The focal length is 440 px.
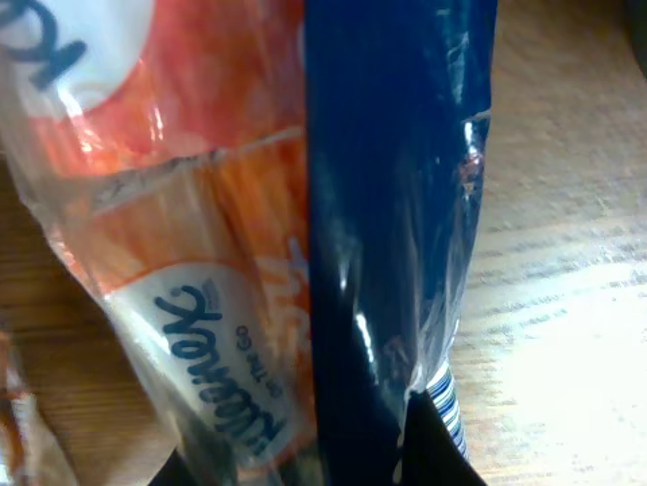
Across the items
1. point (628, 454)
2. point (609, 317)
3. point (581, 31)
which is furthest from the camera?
point (628, 454)

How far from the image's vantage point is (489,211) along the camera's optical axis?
4.78 inches

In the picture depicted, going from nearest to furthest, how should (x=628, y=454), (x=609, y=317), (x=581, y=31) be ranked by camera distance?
1. (x=581, y=31)
2. (x=609, y=317)
3. (x=628, y=454)

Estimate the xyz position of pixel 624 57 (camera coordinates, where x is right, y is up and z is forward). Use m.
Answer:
(0.077, 0.047, 0.109)

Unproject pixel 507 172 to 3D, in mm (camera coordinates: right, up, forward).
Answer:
(50, 19, 118)

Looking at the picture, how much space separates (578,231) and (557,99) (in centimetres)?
3.9

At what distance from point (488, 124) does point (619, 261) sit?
0.199 ft

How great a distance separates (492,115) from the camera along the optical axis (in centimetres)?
11.3

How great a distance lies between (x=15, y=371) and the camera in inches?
4.30

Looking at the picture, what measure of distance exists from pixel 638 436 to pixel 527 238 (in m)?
0.093

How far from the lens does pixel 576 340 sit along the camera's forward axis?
137mm

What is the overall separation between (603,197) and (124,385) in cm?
15.1

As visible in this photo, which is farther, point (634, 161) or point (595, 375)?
point (595, 375)

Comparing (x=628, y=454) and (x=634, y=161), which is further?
(x=628, y=454)

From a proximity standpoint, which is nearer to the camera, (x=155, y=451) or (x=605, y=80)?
(x=605, y=80)

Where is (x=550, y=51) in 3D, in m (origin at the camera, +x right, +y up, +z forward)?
(0.057, 0.048, 0.108)

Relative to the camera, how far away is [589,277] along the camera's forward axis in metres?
0.130

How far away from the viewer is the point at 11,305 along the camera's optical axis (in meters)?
0.123

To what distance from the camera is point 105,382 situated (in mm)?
133

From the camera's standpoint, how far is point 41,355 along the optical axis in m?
0.129

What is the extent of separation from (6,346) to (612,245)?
167 millimetres

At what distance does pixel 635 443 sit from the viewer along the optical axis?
15.4cm
